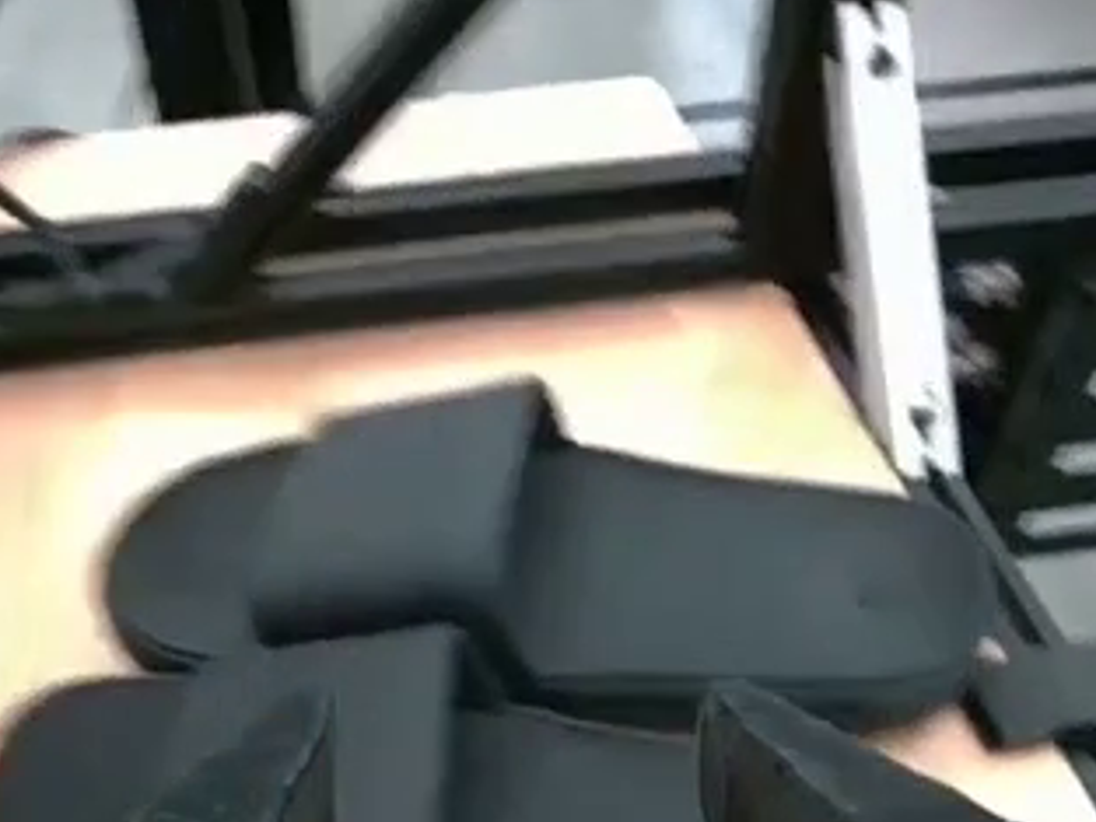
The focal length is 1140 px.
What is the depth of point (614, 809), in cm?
27.0
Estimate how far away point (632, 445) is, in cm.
39.9
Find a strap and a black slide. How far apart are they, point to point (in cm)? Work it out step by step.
Strap: at (383, 557), depth ≈ 28.9 cm
Black slide: at (639, 578), depth ≈ 30.4 cm
Gap across the image ≈ 6.8 cm
Depth gap = 30.4 − 28.9 = 1.5 cm
Straight-line distance = √(gap across the image² + depth gap²) = √(6.8² + 1.5²) = 7.0 cm
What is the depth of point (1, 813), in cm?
28.6
